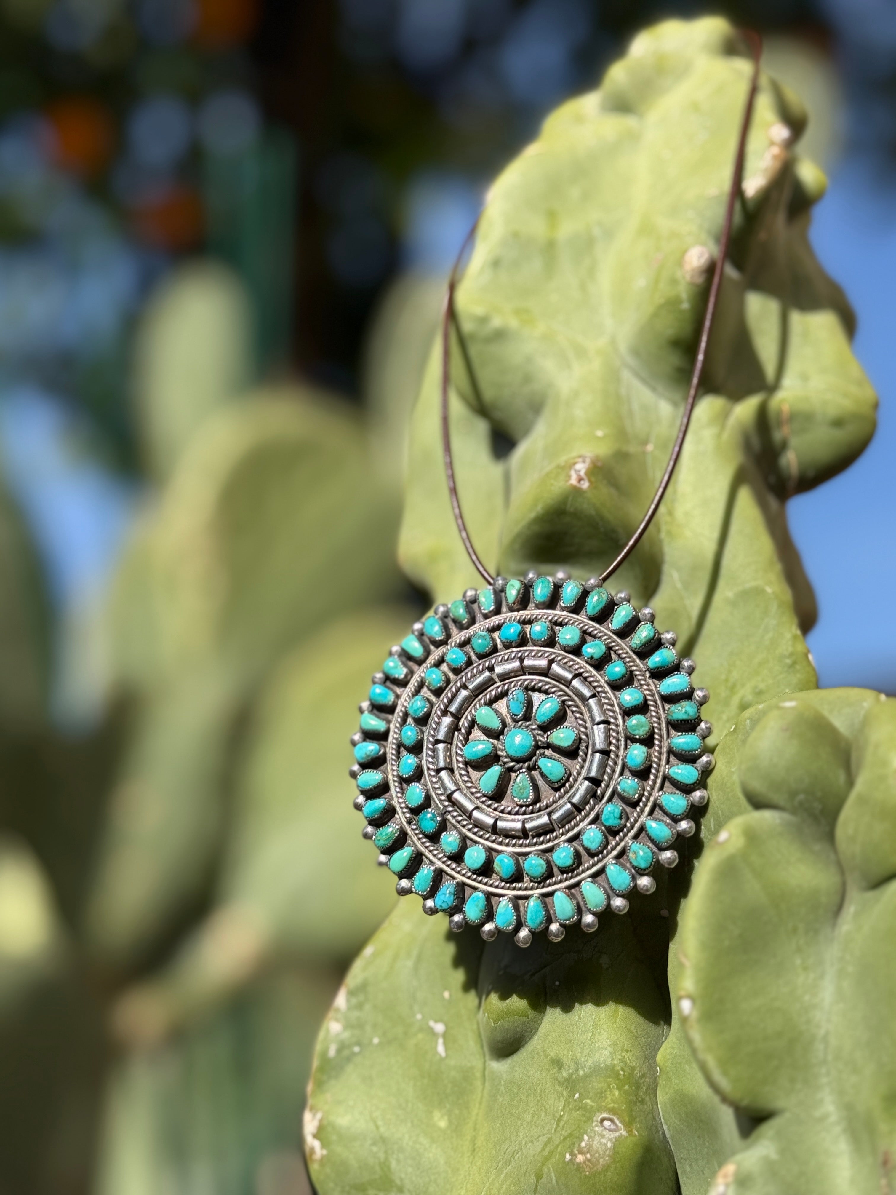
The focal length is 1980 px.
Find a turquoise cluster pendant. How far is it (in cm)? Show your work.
Location: (529, 755)
Edges: (425, 910), (633, 608)
Span in pixels = √((633 - 425)² + (910 - 608)²) = 367 px
Actual span ≈ 6.3 cm
Depth = focal length · actual span / span in pixels = 1980 · 6.3 / 367 = 34.0 cm
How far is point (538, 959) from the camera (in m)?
0.345
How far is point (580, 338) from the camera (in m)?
0.385
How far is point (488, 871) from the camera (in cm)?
33.8
